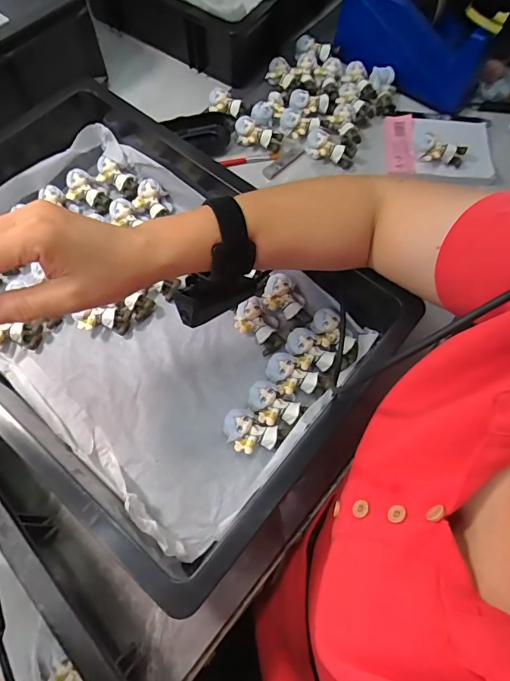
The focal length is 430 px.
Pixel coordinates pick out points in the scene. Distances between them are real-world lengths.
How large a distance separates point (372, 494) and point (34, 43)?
0.56 metres

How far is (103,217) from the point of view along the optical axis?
1.608 feet

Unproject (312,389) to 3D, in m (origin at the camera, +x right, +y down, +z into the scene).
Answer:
(0.055, 0.047, 0.415)

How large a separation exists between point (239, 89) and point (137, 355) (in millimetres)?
378

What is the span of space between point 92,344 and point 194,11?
39.7 centimetres

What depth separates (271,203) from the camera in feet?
1.10

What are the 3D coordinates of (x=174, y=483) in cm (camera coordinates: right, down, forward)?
(-7.3, 13.1, 39.1)

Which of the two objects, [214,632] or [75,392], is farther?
[75,392]

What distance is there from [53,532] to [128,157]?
402mm

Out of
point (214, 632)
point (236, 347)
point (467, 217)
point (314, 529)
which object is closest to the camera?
point (467, 217)

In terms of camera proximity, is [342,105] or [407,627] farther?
[342,105]

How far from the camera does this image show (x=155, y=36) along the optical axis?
1.866 ft

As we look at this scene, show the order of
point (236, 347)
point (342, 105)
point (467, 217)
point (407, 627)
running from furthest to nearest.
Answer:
point (342, 105), point (236, 347), point (467, 217), point (407, 627)

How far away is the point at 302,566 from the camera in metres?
0.39

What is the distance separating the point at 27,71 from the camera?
1.588ft

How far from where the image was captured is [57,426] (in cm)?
40.1

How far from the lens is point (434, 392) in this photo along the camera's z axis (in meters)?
0.28

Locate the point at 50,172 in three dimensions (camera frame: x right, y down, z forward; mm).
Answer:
(-232, -190, 487)

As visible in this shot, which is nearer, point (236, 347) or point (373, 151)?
point (236, 347)

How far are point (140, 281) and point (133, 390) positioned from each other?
0.17 meters

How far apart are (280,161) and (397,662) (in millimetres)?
496

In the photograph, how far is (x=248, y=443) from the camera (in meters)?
0.39

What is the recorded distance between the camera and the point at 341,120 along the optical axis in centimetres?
52.0
